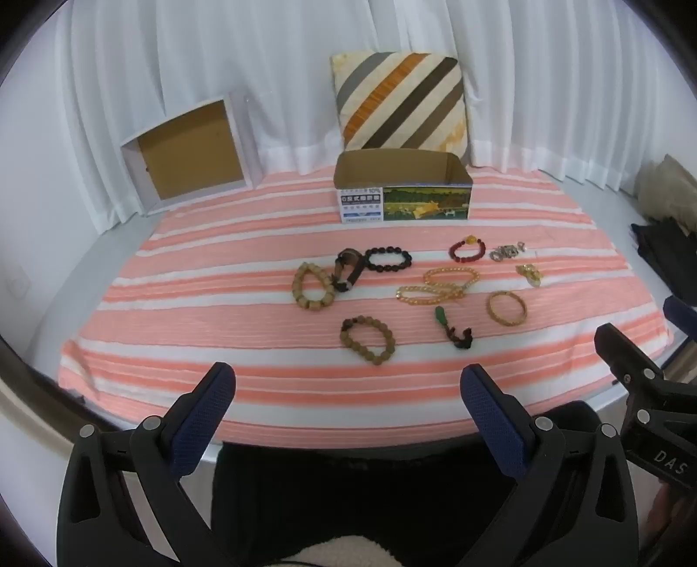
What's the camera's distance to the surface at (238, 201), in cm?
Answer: Roughly 68.7 centimetres.
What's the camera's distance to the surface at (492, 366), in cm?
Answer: Roughly 28.5 centimetres.
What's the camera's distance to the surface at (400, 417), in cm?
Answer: Roughly 25.9 centimetres.
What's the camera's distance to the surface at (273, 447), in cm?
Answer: Roughly 25.0 centimetres.
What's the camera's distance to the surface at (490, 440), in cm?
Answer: Roughly 7.1 centimetres.
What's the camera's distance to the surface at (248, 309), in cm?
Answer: Roughly 39.5 centimetres.
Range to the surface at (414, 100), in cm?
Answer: Roughly 58.9 centimetres.
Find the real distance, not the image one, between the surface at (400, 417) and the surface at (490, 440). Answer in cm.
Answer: Roughly 20.6 centimetres.
